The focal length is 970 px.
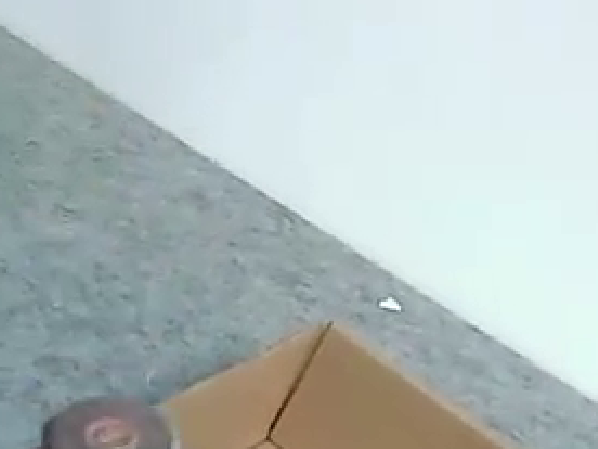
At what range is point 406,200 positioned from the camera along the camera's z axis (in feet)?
1.58

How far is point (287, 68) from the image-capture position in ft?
1.63

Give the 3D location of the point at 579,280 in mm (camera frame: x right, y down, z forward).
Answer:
(123, 26, 454)

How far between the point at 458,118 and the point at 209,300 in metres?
0.15

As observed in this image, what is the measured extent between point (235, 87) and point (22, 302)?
0.20 metres

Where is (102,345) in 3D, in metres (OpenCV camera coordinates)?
(-0.070, 0.043, 0.344)

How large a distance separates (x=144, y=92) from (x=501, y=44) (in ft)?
0.63

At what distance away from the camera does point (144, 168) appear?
0.48 meters

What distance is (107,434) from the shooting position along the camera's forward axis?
0.311ft

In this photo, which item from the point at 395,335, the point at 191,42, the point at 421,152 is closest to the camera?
the point at 395,335

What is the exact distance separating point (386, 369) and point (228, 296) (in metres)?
0.12

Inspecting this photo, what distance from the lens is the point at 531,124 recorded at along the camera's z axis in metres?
0.45

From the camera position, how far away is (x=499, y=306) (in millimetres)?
472

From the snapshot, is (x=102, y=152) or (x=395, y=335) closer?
(x=395, y=335)

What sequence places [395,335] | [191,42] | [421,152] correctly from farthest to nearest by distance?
[191,42] > [421,152] > [395,335]

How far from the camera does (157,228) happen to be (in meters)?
0.44

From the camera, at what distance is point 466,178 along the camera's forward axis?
467 millimetres

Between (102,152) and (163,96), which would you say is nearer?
(102,152)

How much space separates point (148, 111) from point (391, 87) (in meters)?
0.14

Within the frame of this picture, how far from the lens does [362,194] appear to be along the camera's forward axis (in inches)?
19.35

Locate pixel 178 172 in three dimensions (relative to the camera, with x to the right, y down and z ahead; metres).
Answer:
(-0.061, -0.027, 0.497)

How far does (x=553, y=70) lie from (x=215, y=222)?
159mm
